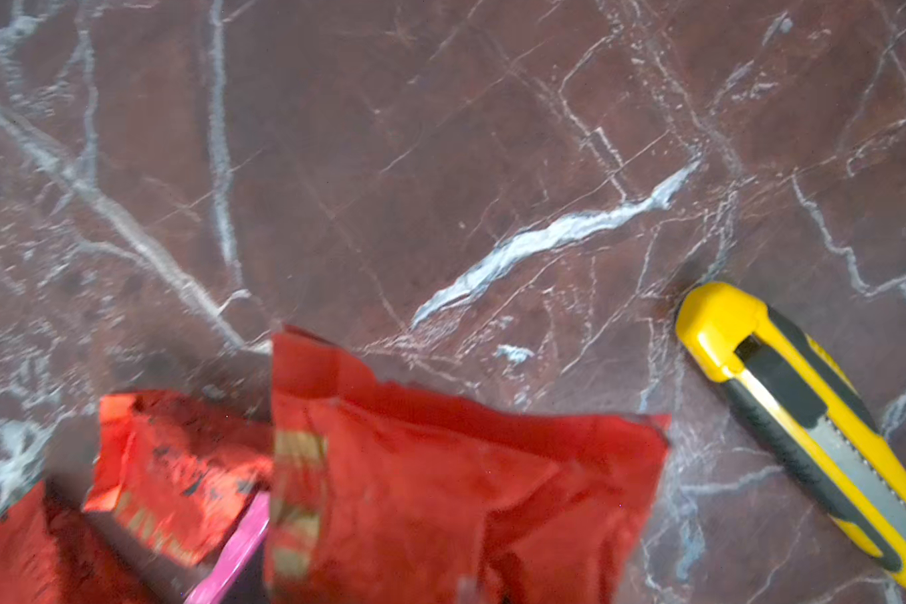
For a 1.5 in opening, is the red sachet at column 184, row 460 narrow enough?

No.

